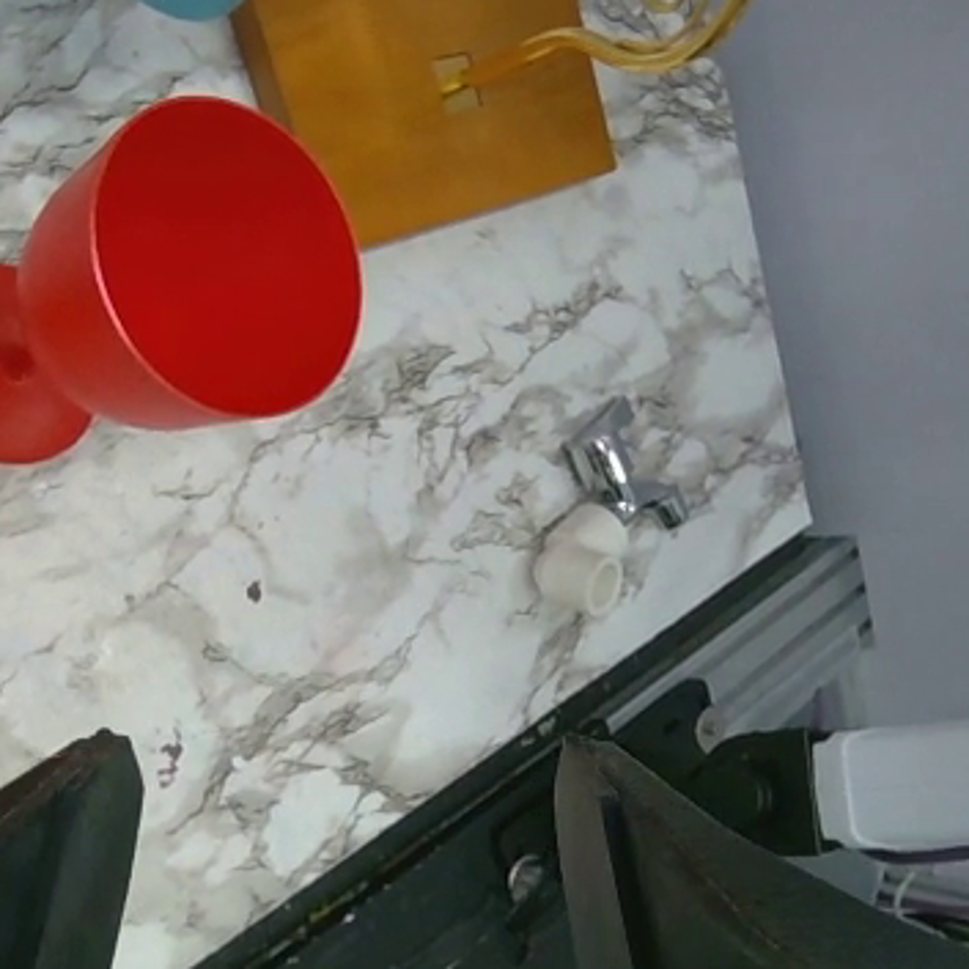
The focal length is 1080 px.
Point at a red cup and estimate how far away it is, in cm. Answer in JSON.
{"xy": [179, 292], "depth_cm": 33.2}
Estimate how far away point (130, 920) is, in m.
0.456
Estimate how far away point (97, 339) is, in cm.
27.2
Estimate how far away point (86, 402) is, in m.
0.312
